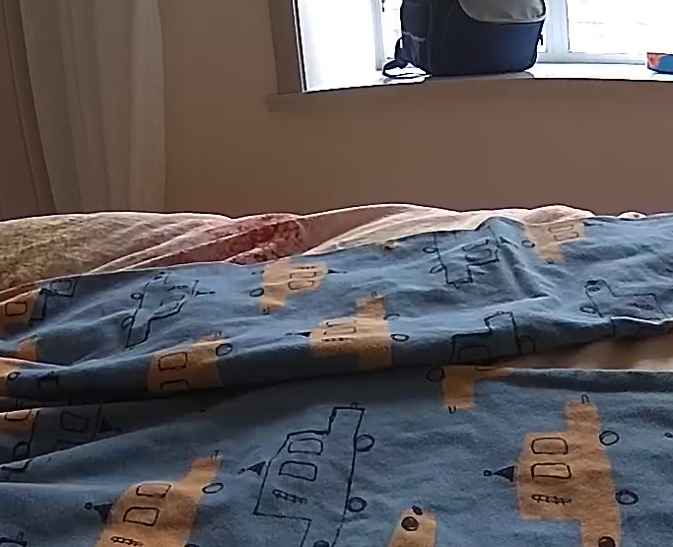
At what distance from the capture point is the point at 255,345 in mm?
375

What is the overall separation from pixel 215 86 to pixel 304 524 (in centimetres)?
172.1

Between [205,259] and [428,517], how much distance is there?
0.321 metres

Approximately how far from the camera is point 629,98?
158.6cm

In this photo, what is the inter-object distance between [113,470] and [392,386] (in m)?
0.139

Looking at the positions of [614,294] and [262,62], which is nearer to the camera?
[614,294]

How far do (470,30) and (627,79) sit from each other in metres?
0.394

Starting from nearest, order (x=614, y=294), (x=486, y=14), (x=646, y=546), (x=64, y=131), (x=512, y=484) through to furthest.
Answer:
(x=646, y=546) → (x=512, y=484) → (x=614, y=294) → (x=486, y=14) → (x=64, y=131)

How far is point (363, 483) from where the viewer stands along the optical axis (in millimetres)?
295

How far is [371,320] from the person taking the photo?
411 mm

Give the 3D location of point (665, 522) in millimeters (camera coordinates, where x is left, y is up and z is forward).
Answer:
(-124, -91, 247)

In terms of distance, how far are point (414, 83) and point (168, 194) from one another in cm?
71.6

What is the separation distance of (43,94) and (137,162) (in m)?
0.386

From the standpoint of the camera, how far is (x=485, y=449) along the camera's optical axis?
0.998 feet

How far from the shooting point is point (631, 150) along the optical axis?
1616 mm

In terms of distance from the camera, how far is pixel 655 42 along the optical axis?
2.091 m

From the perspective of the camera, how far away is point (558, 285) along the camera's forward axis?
0.430 meters

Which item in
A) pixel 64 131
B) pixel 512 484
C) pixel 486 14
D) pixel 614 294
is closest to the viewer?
pixel 512 484

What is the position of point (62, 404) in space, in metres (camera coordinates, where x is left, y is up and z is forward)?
(0.153, -0.066, 0.386)

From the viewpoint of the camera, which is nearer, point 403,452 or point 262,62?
point 403,452

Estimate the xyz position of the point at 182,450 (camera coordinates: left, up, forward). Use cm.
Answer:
(7.2, -7.9, 32.9)

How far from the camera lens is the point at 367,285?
454mm

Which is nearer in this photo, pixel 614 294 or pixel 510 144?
pixel 614 294
